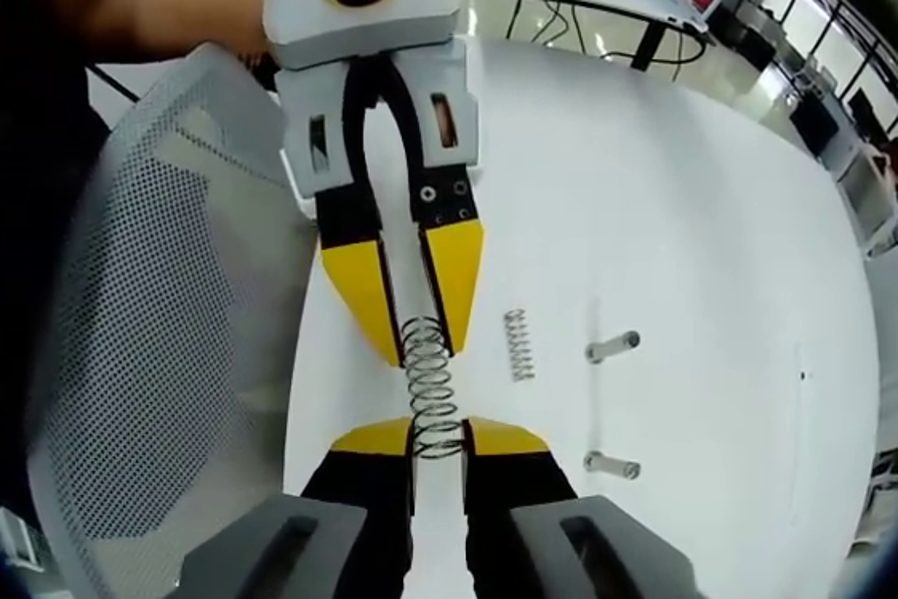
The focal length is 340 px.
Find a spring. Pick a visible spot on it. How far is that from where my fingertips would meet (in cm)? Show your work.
Where the fingertips would meet: pixel (438, 428), depth ~ 12.5 cm
Spring: pixel (519, 346), depth ~ 24.2 cm
Forward = object depth - fingertip depth = 24.2 - 12.5 = 11.7 cm
Right of the fingertips ~ 6.3 cm
Down from the fingertips ~ -0.7 cm
Total distance = sqrt(forward**2 + right**2 + down**2) = sqrt(11.7**2 + 6.3**2 + (-0.7)**2) = 13.3 cm
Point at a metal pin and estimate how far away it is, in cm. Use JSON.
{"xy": [597, 351], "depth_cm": 22.5}
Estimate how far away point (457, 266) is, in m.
0.13
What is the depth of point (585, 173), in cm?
30.8
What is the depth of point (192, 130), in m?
0.18
